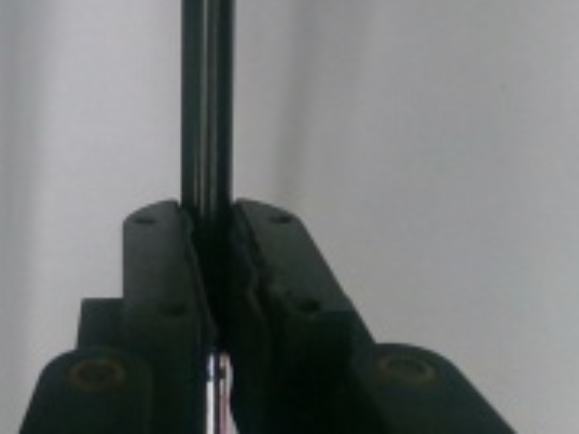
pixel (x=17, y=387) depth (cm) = 20.2
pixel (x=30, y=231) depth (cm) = 19.5
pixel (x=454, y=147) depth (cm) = 21.2
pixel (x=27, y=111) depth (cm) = 18.8
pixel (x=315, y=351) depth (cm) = 7.5
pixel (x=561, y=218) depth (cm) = 22.1
